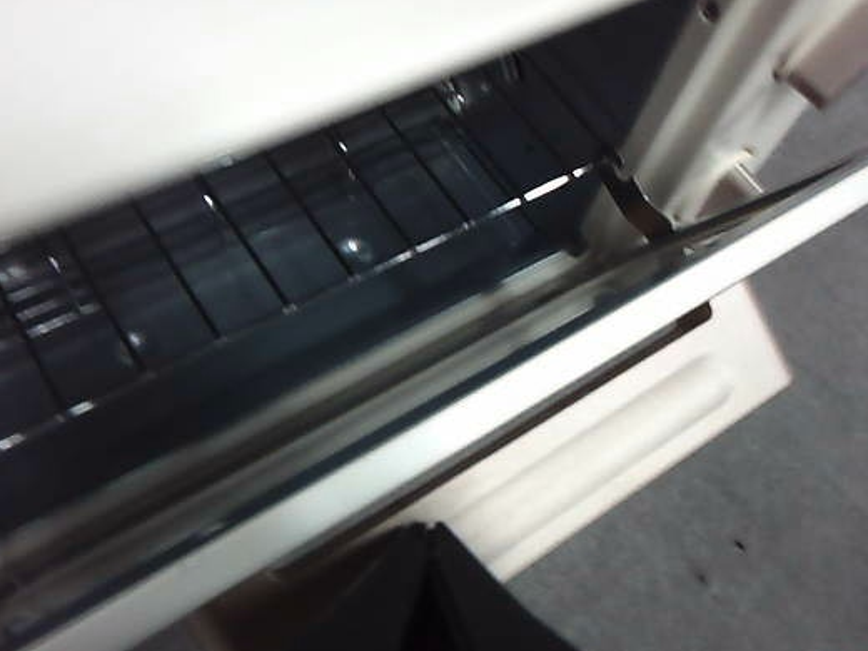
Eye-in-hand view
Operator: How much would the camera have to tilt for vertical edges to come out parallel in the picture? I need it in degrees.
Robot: 59
